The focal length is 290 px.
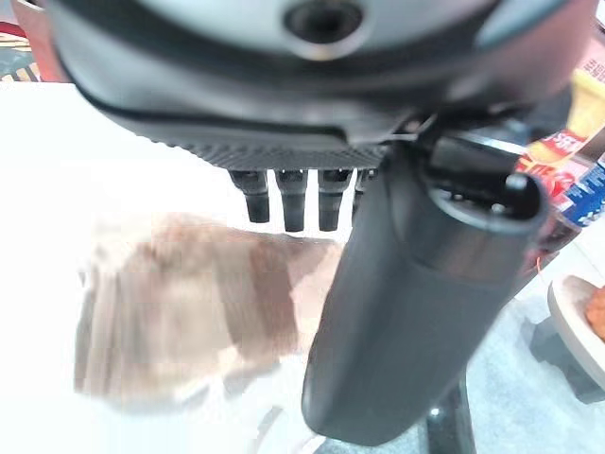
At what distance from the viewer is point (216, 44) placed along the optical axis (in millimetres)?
43

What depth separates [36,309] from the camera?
0.143 m

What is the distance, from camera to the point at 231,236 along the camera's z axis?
174 mm

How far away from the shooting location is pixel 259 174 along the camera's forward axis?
11.6 cm

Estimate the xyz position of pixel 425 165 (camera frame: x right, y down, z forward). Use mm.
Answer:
(25, -17, 63)

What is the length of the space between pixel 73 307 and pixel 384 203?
0.534ft

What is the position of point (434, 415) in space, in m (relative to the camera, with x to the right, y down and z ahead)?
(0.089, 0.130, 0.213)

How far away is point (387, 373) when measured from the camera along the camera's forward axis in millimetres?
88

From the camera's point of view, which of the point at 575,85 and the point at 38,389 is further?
the point at 575,85

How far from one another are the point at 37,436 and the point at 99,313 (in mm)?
55

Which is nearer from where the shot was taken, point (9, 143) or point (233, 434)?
point (233, 434)

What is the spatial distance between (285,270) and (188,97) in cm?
12.4

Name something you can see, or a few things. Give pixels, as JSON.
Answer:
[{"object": "cloth", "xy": [190, 313]}]

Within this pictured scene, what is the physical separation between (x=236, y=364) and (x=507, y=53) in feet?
0.531

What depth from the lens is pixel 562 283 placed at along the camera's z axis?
0.373 metres

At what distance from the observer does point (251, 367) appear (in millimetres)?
154

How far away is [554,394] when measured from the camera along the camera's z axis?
27.6 cm

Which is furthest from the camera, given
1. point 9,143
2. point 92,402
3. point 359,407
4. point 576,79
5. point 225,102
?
point 576,79
